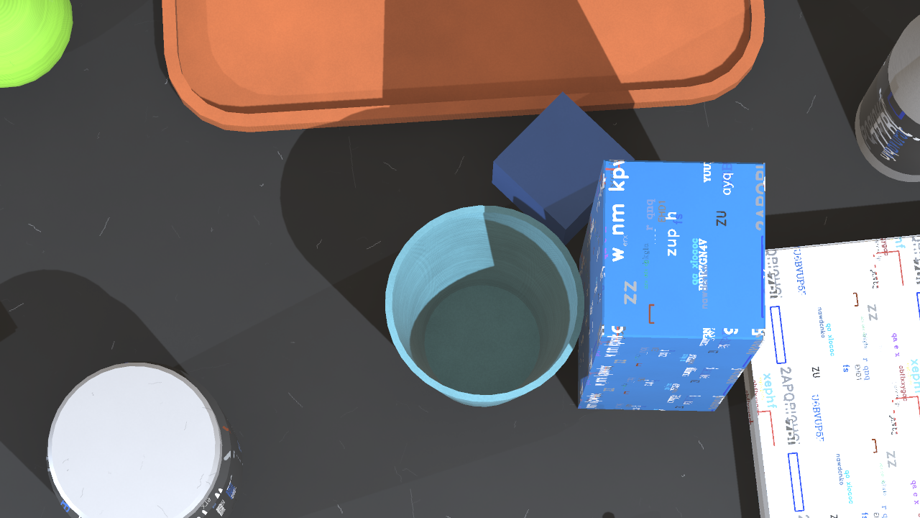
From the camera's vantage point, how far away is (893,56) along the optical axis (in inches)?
46.75

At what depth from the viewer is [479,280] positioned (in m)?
1.27

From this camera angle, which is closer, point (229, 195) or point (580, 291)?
point (580, 291)

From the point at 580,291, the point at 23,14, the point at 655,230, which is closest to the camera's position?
the point at 655,230

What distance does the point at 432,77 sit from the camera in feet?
4.27

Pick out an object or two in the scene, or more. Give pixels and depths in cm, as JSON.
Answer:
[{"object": "jar", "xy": [143, 447], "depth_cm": 117.4}, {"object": "block", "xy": [557, 167], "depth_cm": 124.8}]

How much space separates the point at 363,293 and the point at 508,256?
0.287 feet

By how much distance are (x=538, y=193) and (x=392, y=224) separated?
8.3 cm

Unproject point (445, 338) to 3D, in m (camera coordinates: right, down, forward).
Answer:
(-0.007, 0.038, 1.276)

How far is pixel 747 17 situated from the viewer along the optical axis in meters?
1.31

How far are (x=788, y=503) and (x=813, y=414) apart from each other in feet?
0.14

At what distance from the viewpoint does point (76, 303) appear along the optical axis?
1.28m

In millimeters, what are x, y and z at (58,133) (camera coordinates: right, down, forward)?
(-193, -60, 1298)

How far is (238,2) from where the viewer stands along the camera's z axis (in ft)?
4.29

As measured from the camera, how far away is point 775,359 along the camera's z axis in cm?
124.3

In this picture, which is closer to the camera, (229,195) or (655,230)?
(655,230)

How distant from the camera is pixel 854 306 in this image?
1248mm

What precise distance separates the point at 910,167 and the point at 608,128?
0.14 m
